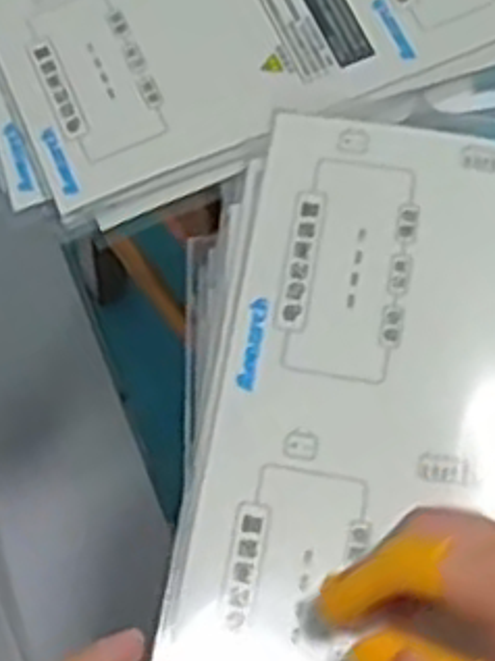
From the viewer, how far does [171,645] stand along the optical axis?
462 mm

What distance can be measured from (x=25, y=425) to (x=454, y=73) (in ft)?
2.375

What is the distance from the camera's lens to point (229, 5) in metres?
0.622

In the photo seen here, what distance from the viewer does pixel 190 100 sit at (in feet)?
1.975

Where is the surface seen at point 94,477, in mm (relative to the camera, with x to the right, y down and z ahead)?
(-148, 141, 1164)

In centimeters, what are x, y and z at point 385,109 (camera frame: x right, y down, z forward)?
(7.0, -11.3, 60.1)

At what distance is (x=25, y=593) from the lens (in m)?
1.099

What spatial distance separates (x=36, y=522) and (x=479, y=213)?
0.637m

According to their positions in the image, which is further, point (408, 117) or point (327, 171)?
point (408, 117)

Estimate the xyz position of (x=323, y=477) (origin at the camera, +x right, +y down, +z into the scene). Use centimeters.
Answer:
(3.1, 5.9, 48.4)

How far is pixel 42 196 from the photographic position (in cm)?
59.3

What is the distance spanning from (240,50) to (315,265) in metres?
0.158

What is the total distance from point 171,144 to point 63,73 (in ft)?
0.240

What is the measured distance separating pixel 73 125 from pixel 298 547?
0.254 meters

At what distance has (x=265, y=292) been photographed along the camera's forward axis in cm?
50.9

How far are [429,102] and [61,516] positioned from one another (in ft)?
2.202

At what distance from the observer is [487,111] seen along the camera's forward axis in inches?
23.94

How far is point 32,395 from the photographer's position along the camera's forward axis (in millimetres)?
1231

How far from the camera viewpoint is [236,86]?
60.4 cm
